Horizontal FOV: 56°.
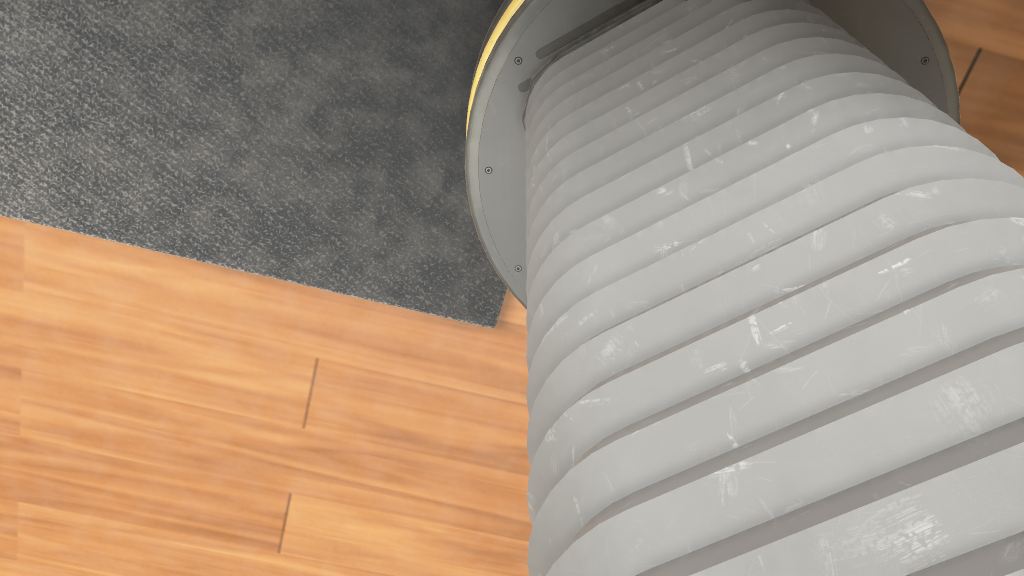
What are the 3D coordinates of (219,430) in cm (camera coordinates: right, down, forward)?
(-47.3, 23.0, 156.1)

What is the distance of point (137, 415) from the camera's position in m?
1.548

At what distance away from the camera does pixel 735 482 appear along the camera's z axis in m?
0.371

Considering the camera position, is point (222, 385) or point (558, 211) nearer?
point (558, 211)

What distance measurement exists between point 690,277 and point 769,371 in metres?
0.121

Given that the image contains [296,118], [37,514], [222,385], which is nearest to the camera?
[296,118]

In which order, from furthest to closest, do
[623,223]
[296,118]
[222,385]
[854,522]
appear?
[222,385] → [296,118] → [623,223] → [854,522]

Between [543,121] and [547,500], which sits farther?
[543,121]

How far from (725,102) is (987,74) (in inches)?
30.66

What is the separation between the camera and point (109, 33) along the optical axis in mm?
1232

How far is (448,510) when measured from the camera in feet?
5.375

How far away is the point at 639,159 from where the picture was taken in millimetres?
686

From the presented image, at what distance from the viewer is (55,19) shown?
1.224 meters

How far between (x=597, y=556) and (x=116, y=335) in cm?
126.5

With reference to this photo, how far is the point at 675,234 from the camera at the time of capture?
22.24 inches

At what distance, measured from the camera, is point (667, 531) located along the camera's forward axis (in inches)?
14.72

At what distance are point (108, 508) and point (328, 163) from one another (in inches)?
30.36

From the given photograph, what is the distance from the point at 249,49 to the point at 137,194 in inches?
10.72

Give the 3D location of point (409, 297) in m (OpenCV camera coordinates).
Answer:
(-0.150, 0.014, 1.414)

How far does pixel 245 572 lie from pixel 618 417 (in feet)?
4.695

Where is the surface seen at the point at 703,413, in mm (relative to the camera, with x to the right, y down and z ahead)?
(82, 54, 413)

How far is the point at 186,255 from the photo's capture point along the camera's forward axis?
4.541 feet

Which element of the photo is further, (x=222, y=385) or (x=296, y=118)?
(x=222, y=385)
